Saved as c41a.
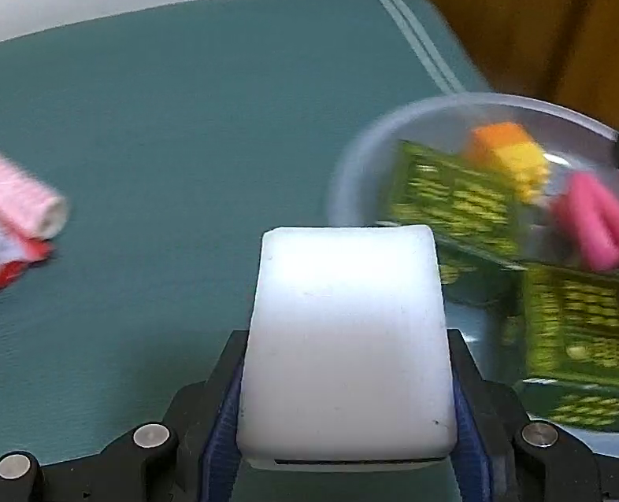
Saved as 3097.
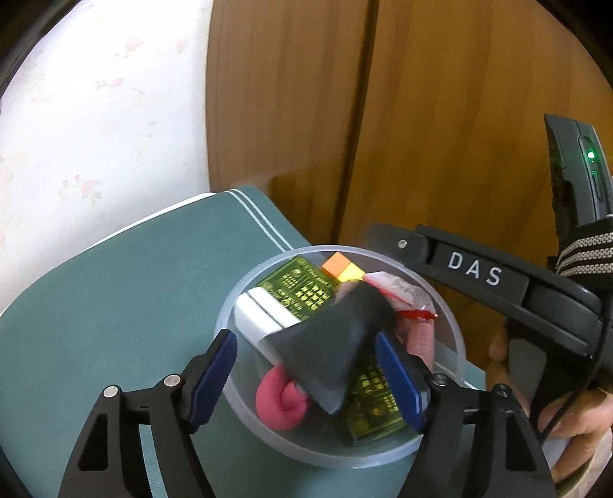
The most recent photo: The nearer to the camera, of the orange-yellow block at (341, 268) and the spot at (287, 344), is the spot at (287, 344).
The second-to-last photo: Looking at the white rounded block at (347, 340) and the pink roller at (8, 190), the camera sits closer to the white rounded block.
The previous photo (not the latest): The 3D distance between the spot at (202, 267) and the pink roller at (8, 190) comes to 112 mm.
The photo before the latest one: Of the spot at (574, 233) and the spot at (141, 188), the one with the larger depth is the spot at (141, 188).
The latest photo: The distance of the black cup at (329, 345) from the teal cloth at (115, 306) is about 229 mm.
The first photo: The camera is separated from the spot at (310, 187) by 264 mm.
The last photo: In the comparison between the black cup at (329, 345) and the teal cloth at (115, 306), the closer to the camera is the black cup.
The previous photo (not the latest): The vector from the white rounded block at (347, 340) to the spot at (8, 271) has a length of 191 mm.
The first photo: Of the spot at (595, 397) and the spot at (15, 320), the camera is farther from the spot at (15, 320).
